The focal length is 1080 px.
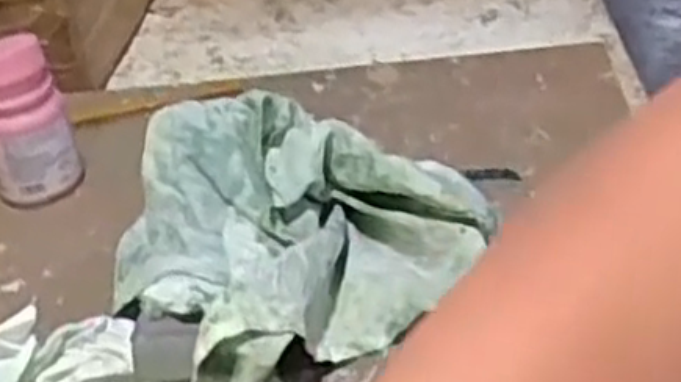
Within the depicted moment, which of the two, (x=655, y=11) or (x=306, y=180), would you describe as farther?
(x=655, y=11)

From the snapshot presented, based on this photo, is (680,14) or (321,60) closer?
(321,60)

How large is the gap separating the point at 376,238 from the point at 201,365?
16.9 centimetres

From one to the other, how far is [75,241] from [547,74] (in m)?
0.35

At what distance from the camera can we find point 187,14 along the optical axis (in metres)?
0.97

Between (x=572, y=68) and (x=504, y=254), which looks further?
(x=572, y=68)

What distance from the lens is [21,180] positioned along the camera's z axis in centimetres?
71.2

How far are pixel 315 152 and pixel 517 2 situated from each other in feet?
1.18

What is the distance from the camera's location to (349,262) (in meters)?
0.62

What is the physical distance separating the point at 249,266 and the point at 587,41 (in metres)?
0.39

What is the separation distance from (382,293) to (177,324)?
0.403 feet

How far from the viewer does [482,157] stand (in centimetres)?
70.2

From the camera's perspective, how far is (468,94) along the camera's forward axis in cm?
76.5

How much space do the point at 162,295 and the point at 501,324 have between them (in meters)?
0.29

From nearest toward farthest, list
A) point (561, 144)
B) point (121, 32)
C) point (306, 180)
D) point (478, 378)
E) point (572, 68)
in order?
1. point (478, 378)
2. point (306, 180)
3. point (561, 144)
4. point (572, 68)
5. point (121, 32)

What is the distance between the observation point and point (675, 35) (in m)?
2.65

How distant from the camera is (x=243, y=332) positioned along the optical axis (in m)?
0.51

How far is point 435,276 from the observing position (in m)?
0.60

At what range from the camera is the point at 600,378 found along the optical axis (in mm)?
273

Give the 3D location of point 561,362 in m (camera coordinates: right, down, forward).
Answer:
(0.056, 0.043, 0.275)

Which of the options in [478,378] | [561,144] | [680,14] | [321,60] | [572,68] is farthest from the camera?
[680,14]

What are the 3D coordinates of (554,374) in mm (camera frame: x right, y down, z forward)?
(54, 46, 273)

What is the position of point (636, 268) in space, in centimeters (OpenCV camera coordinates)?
(7.7, 2.0, 28.1)
